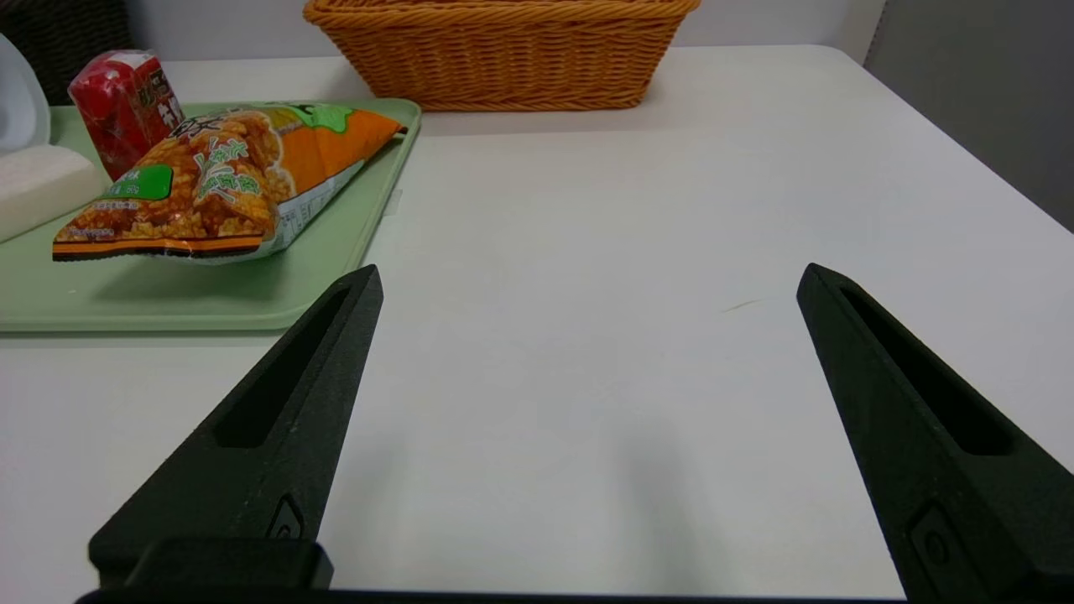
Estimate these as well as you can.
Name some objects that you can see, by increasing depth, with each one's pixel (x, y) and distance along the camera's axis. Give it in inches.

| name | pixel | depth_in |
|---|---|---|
| orange snack bag | [242, 182] | 10.0 |
| green tray | [38, 293] | 11.3 |
| white sponge block | [39, 184] | 13.0 |
| brown wicker basket | [436, 54] | 16.2 |

